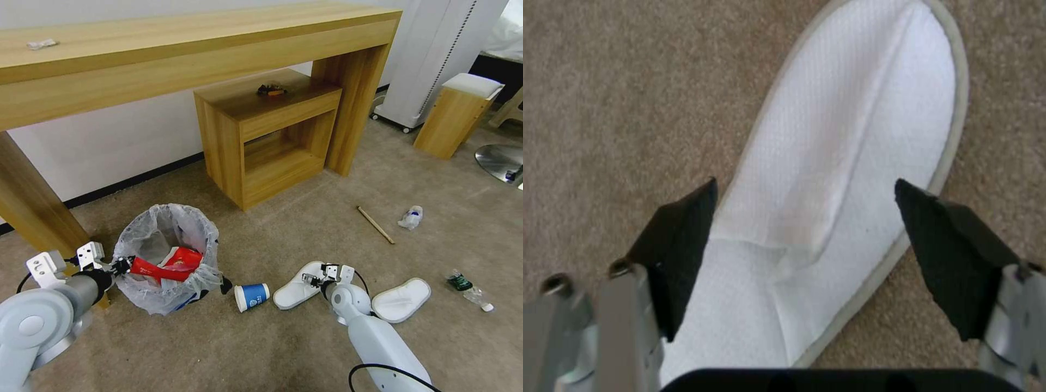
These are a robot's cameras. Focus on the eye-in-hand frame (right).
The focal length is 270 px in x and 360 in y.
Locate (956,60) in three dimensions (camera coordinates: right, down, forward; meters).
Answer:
(0.103, -0.060, 0.158)

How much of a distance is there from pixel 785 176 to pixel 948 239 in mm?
101

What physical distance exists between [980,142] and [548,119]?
0.397 meters

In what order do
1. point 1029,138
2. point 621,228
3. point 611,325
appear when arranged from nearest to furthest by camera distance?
1. point 611,325
2. point 1029,138
3. point 621,228

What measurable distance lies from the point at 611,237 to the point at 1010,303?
10.66 inches

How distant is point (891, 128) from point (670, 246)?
13.0 centimetres

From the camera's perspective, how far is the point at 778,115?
18.0 centimetres

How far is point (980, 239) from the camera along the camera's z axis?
0.084 m

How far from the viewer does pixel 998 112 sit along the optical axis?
6.45 inches

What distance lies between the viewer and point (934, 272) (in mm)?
101

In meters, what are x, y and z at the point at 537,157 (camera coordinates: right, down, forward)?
(-0.261, -0.029, 0.278)

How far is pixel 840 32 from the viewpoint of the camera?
0.566 feet

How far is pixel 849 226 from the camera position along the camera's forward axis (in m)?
0.160

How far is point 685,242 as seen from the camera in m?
0.098

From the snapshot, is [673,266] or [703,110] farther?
[703,110]

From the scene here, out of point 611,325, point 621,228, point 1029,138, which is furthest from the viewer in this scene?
point 621,228

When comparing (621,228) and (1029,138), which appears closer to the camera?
(1029,138)

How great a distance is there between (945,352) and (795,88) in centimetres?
15.4

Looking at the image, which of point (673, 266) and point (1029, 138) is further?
point (1029, 138)

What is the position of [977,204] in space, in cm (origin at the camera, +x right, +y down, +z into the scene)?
(11.6, 0.5, 15.8)

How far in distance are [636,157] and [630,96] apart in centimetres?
5.2

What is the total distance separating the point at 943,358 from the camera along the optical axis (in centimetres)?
15.6

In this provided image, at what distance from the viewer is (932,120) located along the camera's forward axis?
6.18 inches
